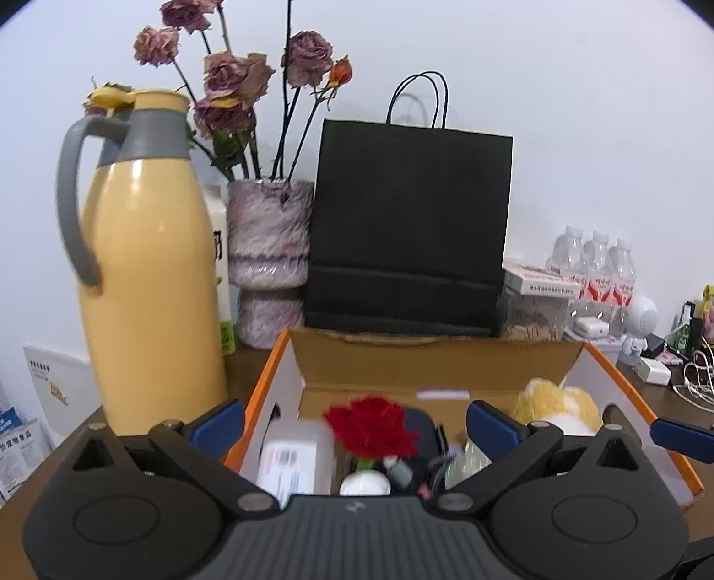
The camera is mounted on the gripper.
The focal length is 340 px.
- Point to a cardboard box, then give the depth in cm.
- (439, 365), 32.8 cm
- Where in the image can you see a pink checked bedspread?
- not in frame
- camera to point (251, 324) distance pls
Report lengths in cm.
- roughly 47.3 cm
